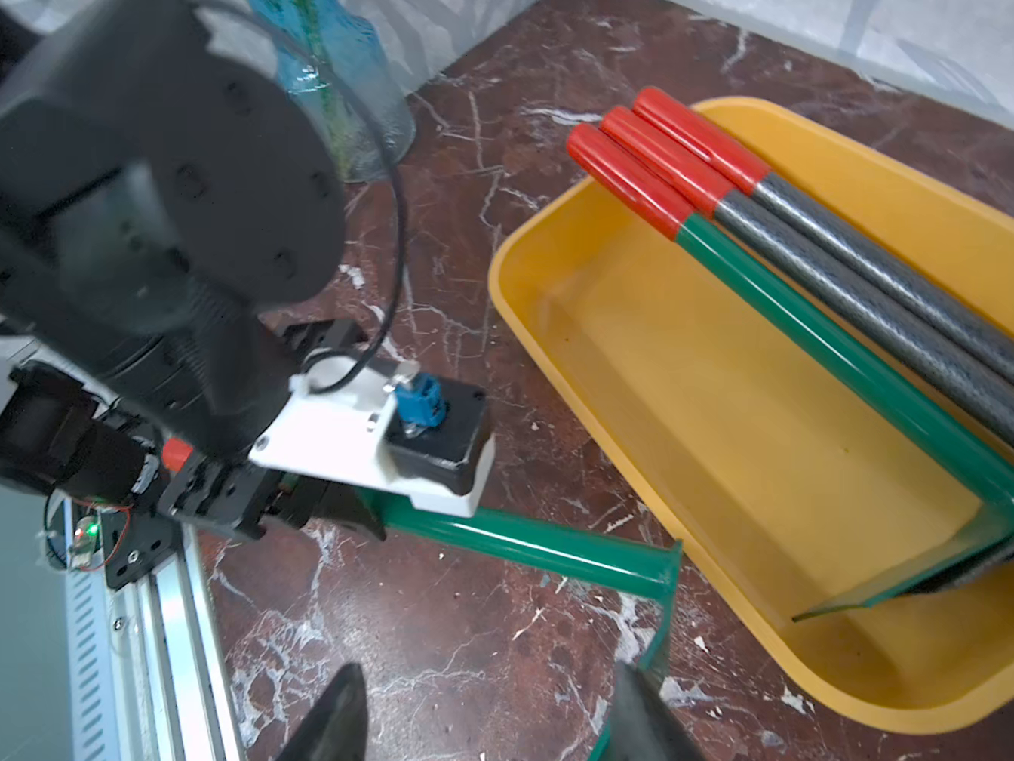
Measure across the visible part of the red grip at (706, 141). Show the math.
Real span ≈ 10.9 cm
Edge pixels: (640, 93), (760, 180)
Span in pixels = √((760 − 640)² + (180 − 93)²) = 148 px
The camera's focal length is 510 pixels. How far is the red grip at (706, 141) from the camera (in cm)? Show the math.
Distance from the camera = focal length × real span / span in pixels = 510 × 10.9 / 148 = 37.6 cm
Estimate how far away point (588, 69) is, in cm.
57.7
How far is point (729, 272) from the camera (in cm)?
33.0
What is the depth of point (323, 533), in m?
0.410
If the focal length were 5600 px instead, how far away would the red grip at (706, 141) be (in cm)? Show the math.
Distance from the camera = focal length × real span / span in pixels = 5600 × 10.9 / 148 = 412.4 cm
